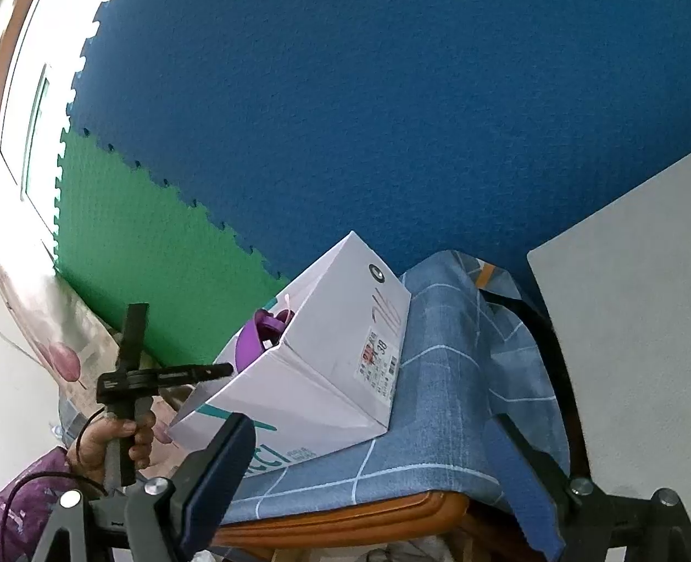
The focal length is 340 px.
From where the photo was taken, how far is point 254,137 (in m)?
0.507

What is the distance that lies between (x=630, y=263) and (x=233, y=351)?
0.553 m

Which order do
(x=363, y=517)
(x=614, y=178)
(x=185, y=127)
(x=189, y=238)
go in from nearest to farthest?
(x=363, y=517)
(x=614, y=178)
(x=185, y=127)
(x=189, y=238)

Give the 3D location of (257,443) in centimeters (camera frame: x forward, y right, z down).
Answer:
(30.6, -9.2, 16.1)

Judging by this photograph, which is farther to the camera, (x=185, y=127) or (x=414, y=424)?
(x=185, y=127)

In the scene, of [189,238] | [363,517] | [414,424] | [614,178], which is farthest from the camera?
[189,238]

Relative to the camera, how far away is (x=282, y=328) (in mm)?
339

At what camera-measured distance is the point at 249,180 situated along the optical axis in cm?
55.7

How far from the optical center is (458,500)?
0.171m

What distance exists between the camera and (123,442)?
11.49 inches

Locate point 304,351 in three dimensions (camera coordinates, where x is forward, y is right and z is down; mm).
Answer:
(246, -31, 51)

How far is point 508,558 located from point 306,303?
343 millimetres

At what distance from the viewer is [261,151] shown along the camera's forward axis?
1.705 feet

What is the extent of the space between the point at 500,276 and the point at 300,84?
1.411 feet

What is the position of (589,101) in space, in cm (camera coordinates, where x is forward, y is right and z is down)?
(33.1, 32.9, -26.6)

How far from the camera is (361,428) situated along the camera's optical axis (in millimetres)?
256

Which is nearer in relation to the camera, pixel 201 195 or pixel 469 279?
pixel 469 279

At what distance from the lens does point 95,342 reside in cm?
79.5

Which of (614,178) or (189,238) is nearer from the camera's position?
(614,178)

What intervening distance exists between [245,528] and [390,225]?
1.534 feet

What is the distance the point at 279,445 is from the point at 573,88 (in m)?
0.575

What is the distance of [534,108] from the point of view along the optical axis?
0.370 metres

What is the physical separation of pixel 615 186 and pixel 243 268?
692 millimetres
